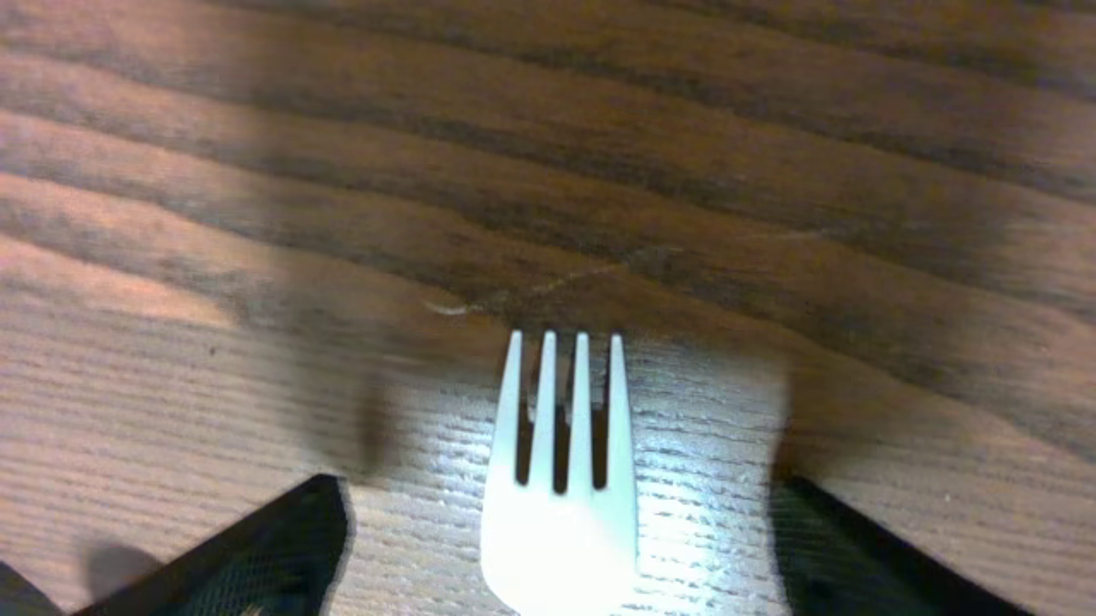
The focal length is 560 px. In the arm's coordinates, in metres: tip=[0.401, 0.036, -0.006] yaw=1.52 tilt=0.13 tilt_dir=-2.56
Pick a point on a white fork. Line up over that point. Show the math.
White fork: pixel (557, 538)
Going straight down, the gripper lands at: (547, 505)
Gap right in the image ≈ 0.002 m
Gap up in the image ≈ -0.001 m
Image right, in the arm's axes = (cos(yaw), sin(yaw)) = (cos(1.52), sin(1.52)) = (0.051, 0.999)
Image up, in the arm's axes = (-sin(yaw), cos(yaw)) = (-0.999, 0.051)
Move = gap right × image right + gap up × image up = 0.002 × (0.051, 0.999) + (-0.001) × (-0.999, 0.051) = (0.001, 0.002) m
New position = tip + move = (0.401, 0.036) + (0.001, 0.002) = (0.402, 0.038) m
Distance to move = √(0.001² + 0.002²) = 0.002 m
Lined up before the move (within 0.02 m)? 0.002 < 0.02, so yes
